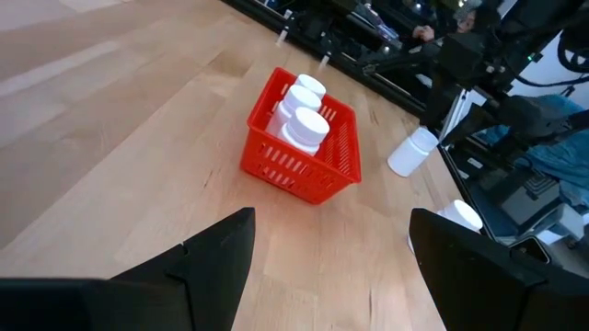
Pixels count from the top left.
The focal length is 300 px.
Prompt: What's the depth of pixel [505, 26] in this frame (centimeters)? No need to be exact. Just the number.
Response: 34

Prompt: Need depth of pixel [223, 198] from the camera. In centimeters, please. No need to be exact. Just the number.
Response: 26

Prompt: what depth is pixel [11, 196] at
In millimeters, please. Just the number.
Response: 177

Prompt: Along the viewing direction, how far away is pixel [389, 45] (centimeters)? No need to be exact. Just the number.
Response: 103

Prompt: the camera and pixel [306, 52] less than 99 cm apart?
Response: yes

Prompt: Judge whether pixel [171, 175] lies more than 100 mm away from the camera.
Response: yes

